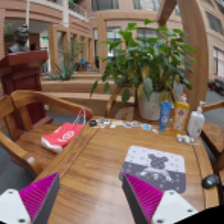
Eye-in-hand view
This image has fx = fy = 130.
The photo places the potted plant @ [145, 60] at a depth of 96 centimetres.
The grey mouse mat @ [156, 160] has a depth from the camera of 49 centimetres.
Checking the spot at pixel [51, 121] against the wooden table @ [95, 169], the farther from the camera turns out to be the spot at pixel [51, 121].
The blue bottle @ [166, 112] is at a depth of 67 centimetres.
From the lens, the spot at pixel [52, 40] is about 461 centimetres away.
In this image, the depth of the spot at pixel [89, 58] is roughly 742 centimetres.
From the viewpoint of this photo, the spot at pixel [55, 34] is 461 centimetres away.
